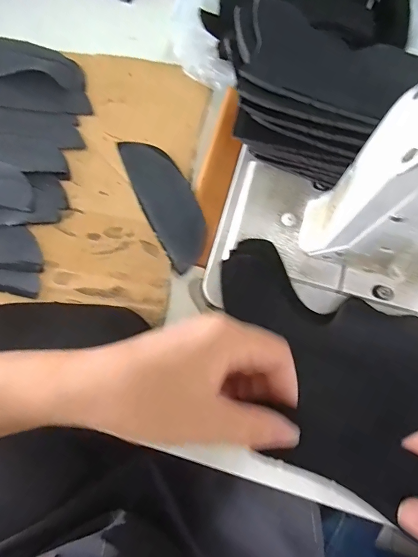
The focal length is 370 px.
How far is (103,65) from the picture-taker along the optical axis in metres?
0.41

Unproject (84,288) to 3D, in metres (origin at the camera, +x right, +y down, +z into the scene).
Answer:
(-0.106, 0.008, 0.311)

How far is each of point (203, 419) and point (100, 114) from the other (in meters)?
0.34

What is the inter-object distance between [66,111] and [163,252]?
0.21 metres

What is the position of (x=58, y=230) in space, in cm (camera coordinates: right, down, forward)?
(-13.5, -4.3, 32.7)

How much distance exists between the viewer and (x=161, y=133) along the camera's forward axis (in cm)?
38.2

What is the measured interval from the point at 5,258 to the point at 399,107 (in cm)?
30.9

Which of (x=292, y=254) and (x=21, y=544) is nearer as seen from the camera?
(x=292, y=254)

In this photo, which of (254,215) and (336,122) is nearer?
(336,122)

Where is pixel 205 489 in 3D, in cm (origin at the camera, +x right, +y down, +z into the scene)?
(-0.5, 24.2, 42.0)

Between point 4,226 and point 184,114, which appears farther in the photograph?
point 184,114

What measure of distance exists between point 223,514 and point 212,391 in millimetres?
303

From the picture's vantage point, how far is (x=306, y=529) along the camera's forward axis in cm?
37.6

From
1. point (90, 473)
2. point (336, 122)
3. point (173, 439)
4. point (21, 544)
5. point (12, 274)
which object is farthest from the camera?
point (90, 473)

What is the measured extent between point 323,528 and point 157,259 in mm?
327

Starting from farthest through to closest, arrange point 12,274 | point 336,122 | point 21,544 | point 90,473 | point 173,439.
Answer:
point 90,473
point 21,544
point 12,274
point 336,122
point 173,439

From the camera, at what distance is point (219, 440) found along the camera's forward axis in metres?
0.17

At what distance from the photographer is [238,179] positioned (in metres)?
0.34

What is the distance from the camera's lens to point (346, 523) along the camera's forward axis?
0.39 m

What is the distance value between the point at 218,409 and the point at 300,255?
0.577ft

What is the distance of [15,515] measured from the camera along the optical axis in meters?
0.37

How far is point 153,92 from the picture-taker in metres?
0.40

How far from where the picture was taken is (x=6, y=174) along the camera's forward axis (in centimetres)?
34.6
